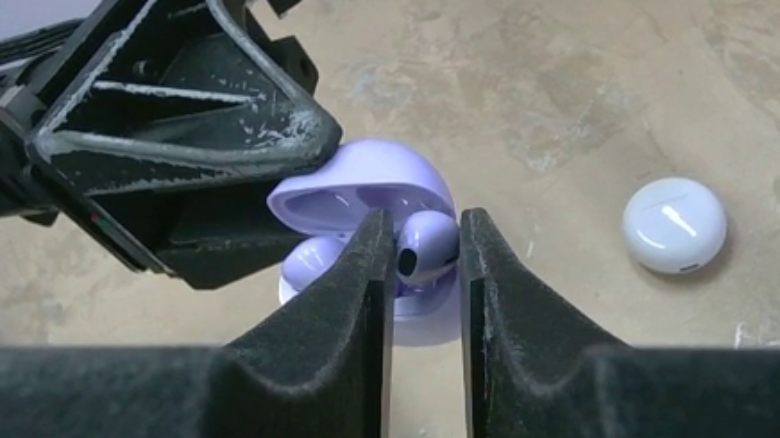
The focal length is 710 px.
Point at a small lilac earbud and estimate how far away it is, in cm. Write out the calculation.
Pixel: (428, 240)
Edges: (427, 211), (427, 285)
Size in the image = 285 − 211 = 74 px
Physical size ≈ 1.6 cm
Distance = focal length × physical size / size in the image = 710 × 1.6 / 74 = 15.4 cm
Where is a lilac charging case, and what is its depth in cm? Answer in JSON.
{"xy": [373, 174], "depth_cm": 15.5}
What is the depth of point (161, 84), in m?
0.208
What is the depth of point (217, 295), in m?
0.458
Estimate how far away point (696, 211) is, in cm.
33.7
